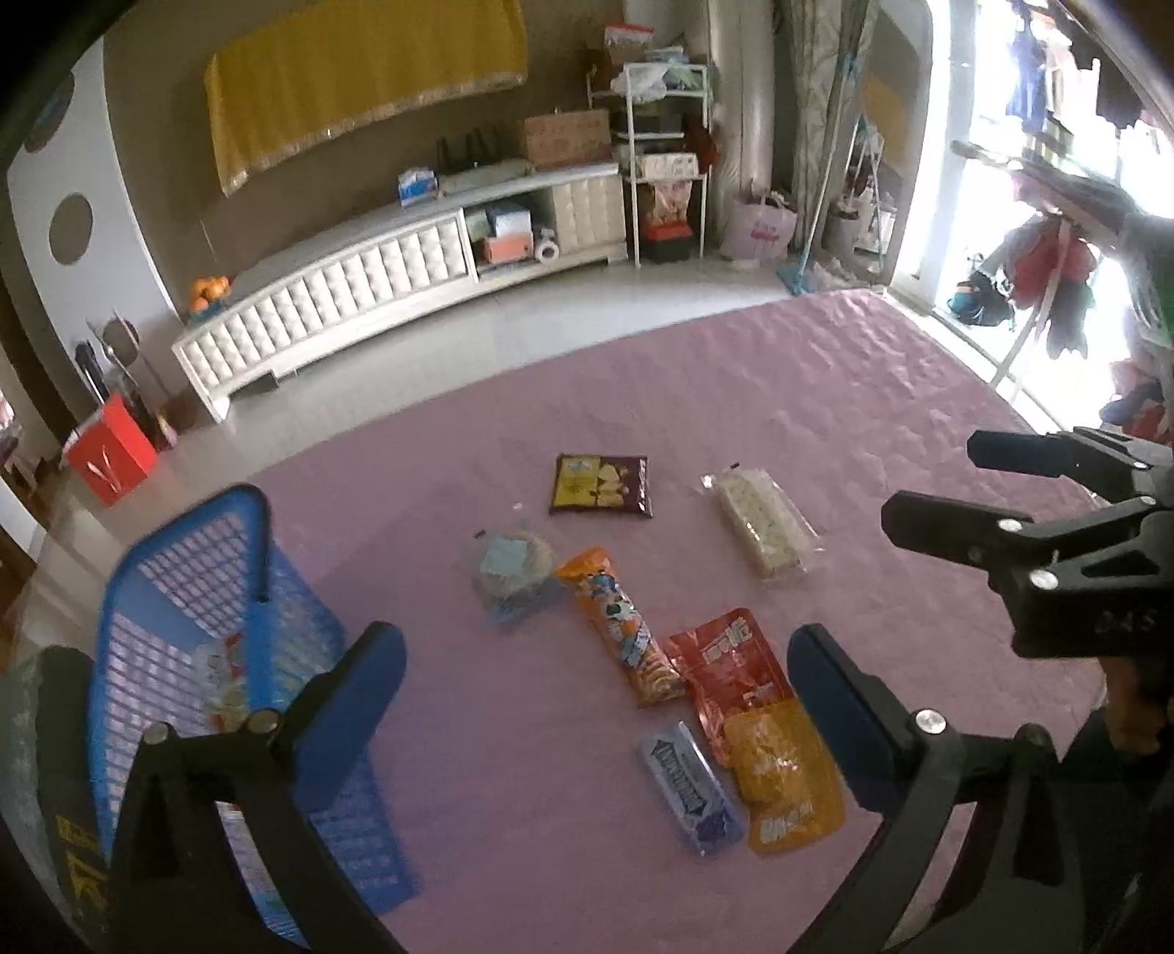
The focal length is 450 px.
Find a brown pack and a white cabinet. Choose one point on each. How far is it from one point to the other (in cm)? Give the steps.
Brown pack: pixel (600, 486), depth ≈ 33.3 cm
White cabinet: pixel (382, 287), depth ≈ 127.6 cm
Gap across the image ≈ 98.8 cm
Depth gap = 127.6 - 33.3 = 94.3 cm
Distance = √(gap across the image² + depth gap²) = √(98.8² + 94.3²) = 136.6 cm
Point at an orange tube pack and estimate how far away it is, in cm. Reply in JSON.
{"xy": [622, 628], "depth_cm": 24.6}
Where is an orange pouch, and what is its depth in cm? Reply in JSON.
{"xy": [786, 778], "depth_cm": 19.6}
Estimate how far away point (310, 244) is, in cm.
118.0
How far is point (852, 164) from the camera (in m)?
1.571
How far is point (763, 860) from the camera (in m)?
0.171
